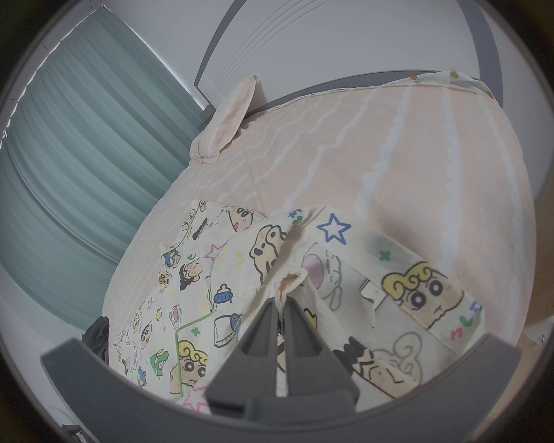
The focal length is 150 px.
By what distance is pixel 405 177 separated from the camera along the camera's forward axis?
10.8 centimetres

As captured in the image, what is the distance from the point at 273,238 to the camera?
0.375ft

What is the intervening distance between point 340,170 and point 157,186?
1573 millimetres

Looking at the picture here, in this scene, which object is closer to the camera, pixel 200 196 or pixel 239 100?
pixel 200 196

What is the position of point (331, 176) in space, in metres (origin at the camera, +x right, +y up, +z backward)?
(0.060, 0.050, -0.155)

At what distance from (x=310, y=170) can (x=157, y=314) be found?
332mm

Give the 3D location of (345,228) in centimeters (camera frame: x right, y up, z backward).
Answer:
(5.2, -0.5, -10.8)

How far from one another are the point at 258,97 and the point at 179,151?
104.9cm

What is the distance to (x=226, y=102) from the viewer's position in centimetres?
52.0

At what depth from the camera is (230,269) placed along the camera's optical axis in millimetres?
128

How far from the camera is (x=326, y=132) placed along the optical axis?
215 millimetres

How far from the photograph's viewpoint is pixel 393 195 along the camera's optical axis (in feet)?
0.349

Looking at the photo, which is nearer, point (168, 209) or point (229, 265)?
point (229, 265)

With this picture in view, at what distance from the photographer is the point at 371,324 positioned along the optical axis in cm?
6.9

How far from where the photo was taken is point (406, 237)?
84 mm

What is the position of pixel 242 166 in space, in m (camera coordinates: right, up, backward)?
(-0.075, 0.122, -0.313)

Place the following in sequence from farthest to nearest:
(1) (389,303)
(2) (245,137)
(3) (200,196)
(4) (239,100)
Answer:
(4) (239,100) → (2) (245,137) → (3) (200,196) → (1) (389,303)

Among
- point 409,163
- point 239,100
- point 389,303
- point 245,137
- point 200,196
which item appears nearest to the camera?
point 389,303

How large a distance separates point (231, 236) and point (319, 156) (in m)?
0.148

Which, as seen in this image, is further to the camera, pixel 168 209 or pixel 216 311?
pixel 168 209

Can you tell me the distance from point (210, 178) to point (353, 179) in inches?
14.45

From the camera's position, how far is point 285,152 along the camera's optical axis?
9.37 inches

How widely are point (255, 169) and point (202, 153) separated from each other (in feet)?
1.575
